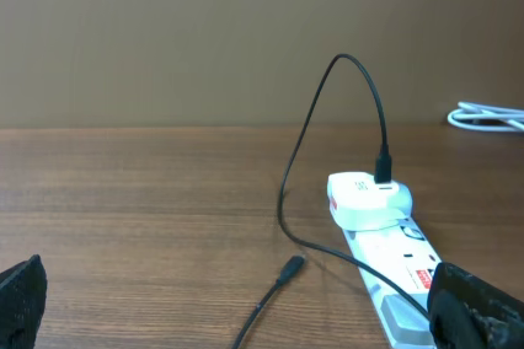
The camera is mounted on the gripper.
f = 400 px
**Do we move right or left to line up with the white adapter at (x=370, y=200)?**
right

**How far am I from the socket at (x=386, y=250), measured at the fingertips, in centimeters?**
27.1 centimeters

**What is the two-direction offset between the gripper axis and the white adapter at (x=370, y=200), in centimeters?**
11.3 centimeters to the right, 12.2 centimeters down

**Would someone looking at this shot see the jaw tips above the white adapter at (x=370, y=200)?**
no

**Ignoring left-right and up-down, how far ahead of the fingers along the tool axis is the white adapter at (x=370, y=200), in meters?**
0.217 meters

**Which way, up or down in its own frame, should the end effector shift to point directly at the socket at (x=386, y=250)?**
down

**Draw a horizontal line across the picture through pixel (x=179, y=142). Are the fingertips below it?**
yes

